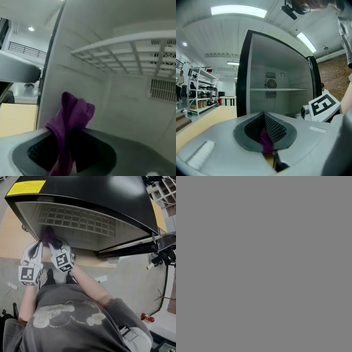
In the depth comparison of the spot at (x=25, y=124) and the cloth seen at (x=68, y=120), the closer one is the cloth seen at (x=68, y=120).
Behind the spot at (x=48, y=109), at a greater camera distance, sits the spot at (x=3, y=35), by 224.3 cm.
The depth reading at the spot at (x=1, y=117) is 19.0 cm.
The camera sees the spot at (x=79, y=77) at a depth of 17.6 cm.
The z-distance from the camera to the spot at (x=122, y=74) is 24.4 cm.
